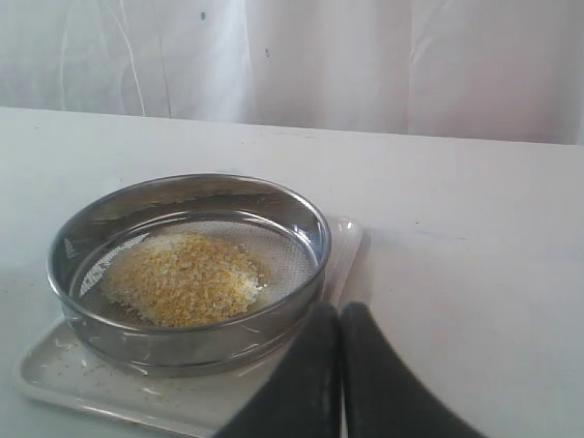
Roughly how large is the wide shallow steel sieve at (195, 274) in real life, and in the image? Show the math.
True size ≈ 18.6 cm
Opposite edges: (48, 274), (323, 274)
Size in pixels = 323 − 48 = 275 px
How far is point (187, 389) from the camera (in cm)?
32.6
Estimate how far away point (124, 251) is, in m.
0.421
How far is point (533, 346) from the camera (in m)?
0.361
